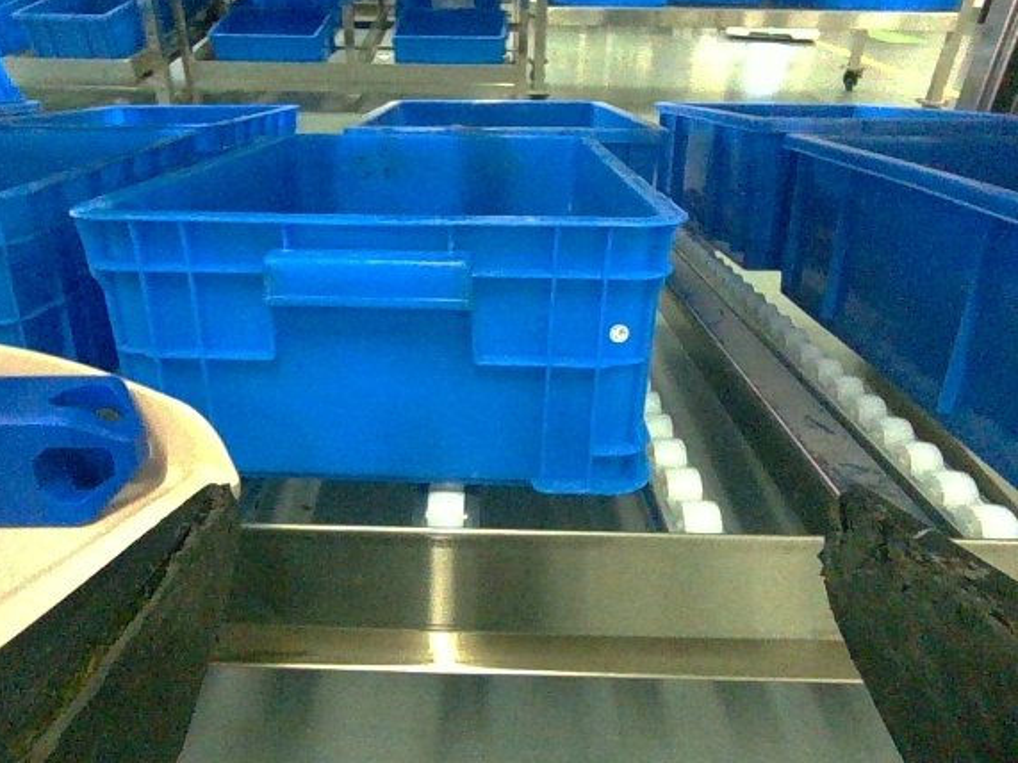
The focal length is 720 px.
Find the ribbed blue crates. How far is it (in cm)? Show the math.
Pixel: (387, 311)
Edge pixels: (99, 283), (655, 318)
Size in the image = √((655 - 99)² + (318 - 283)²) = 557 px
True size ≈ 29.7 cm
Distance = focal length · true size / size in the image = 720 · 29.7 / 557 = 38.4 cm
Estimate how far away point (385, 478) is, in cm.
42.5
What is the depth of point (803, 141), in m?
0.737
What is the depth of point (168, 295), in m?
0.379
